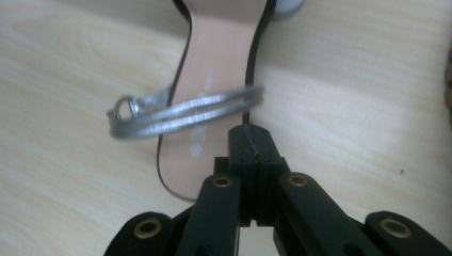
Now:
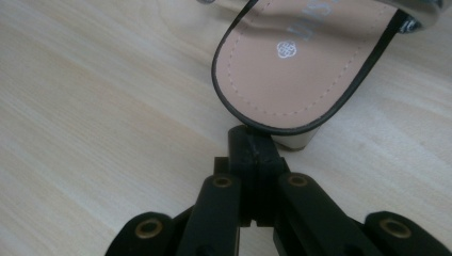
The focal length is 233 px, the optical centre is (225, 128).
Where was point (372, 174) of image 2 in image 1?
hidden
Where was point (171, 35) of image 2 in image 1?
[101, 62]
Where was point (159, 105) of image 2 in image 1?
[98, 113]
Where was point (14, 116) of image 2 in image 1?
out of view
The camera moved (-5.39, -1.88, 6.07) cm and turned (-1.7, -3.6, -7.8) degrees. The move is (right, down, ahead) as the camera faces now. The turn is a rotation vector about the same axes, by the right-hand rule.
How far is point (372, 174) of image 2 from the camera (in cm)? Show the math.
Match in image 1: hidden, so can't triangulate
Estimated depth ≈ 12.5 cm
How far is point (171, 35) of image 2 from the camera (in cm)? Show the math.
Match in image 1: (101, 62)
Lens distortion: small
With the camera's turn undone = (101, 62) rotated by (1.7, 3.6, 7.8) degrees = (128, 42)
Disparity in x = 128 − 171 = -43 px
Pixels from centre = 128 − 225 = -97 px
Depth = (focal length × move right − pixels from centre × move ahead) / disparity = (233 × (-5.39) − (-97) × 6.07) / (-43) = (-1255.87 − (-588.79)) / (-43) = -667.08 / (-43) = 15.5 cm
